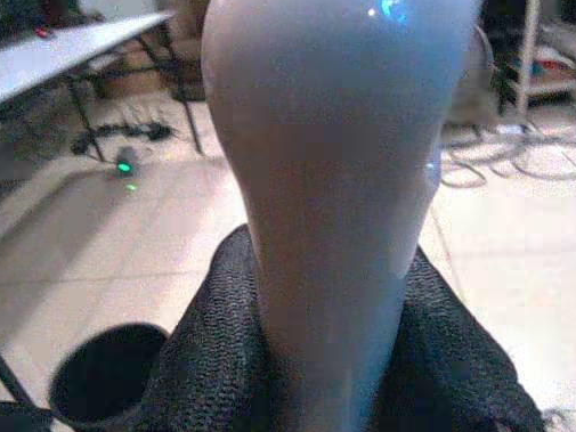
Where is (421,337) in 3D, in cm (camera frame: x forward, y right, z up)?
(6.3, 1.8, -1.6)

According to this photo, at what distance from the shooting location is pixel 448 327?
6.3cm

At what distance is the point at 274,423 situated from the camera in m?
0.068

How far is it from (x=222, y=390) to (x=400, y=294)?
2.5 centimetres

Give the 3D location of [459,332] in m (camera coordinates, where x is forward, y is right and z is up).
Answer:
(0.063, 0.023, -0.016)

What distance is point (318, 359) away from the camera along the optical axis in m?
0.060

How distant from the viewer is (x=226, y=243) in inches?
2.96

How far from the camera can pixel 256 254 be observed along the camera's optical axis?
60mm

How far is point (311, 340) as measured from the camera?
0.193 ft

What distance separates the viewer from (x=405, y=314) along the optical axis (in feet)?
0.217

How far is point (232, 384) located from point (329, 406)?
0.68 inches

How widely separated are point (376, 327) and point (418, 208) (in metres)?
0.016

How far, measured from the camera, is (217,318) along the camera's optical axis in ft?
0.201

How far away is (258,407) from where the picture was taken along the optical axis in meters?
0.056

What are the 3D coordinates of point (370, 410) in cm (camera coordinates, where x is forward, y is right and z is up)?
(6.8, 1.2, -2.8)
